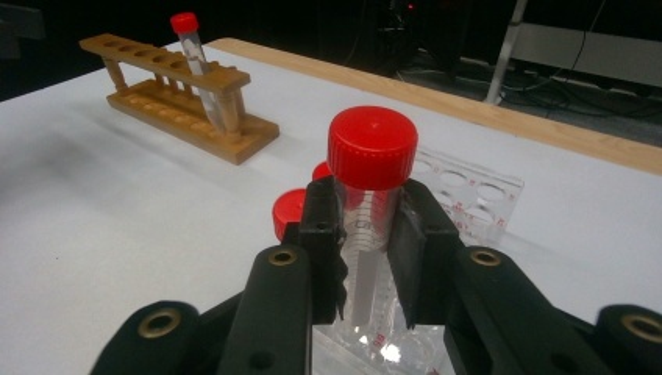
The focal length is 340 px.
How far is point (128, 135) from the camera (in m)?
0.396
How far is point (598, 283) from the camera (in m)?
0.237
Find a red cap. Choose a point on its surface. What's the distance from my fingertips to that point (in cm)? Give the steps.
Where the fingertips would meet: pixel (357, 206), depth: about 11.2 cm
Red cap: pixel (373, 136), depth: about 6.5 cm
Forward = object depth - fingertip depth = 6.5 - 11.2 = -4.7 cm
Right of the fingertips: about -0.1 cm
Down from the fingertips: about -1.6 cm
Straight-line distance = sqrt(forward^2 + right^2 + down^2) = sqrt((-4.7)^2 + (-0.1)^2 + (-1.6)^2) = 5.0 cm
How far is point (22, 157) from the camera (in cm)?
36.6
